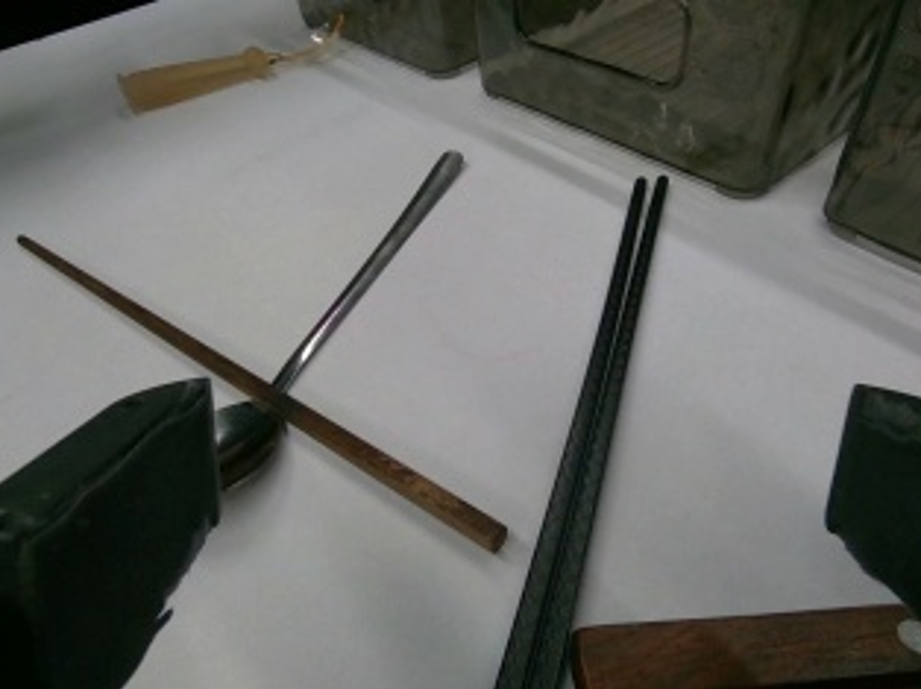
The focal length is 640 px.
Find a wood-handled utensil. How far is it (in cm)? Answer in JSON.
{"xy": [746, 652], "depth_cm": 11.7}
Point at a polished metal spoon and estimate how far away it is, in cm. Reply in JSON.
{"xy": [350, 291], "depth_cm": 21.8}
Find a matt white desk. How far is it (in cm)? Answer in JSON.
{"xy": [57, 353], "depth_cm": 22.1}
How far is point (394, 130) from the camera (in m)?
0.29
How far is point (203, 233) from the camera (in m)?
0.26
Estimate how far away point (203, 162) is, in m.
0.30
